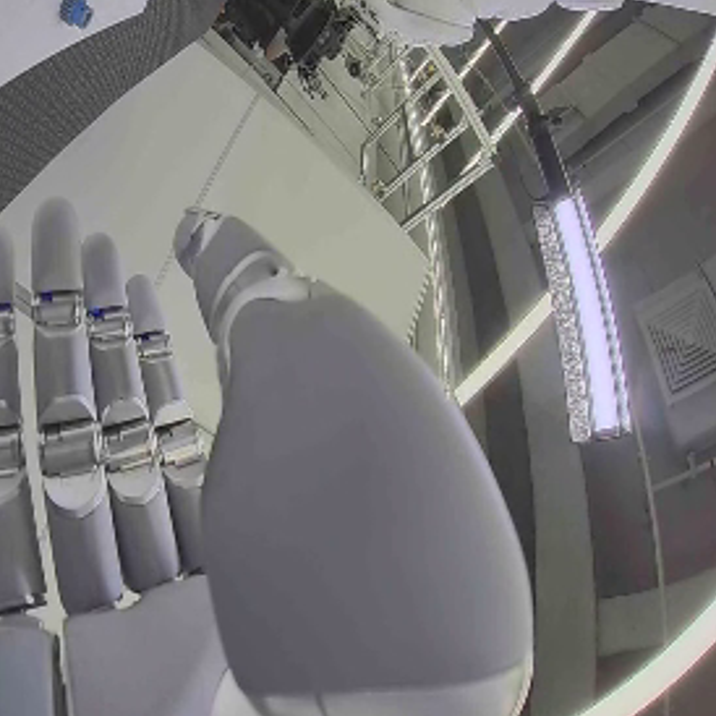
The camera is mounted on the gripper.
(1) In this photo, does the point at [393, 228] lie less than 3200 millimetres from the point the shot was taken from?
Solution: yes
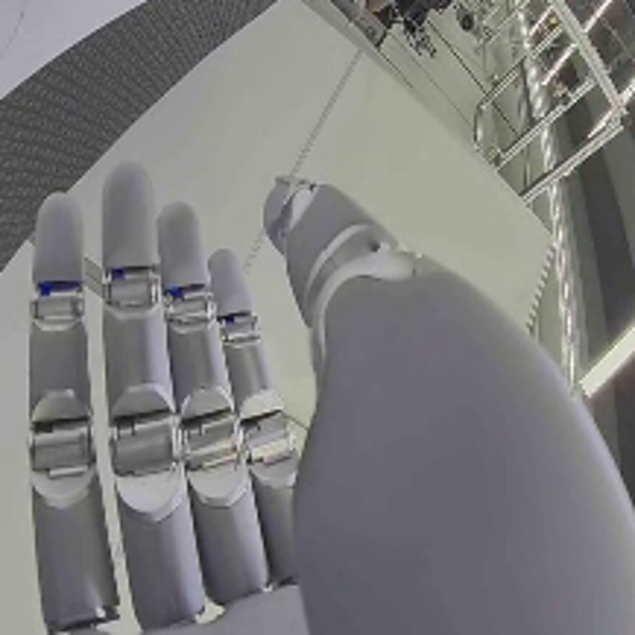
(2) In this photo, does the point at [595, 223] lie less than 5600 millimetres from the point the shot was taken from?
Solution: yes
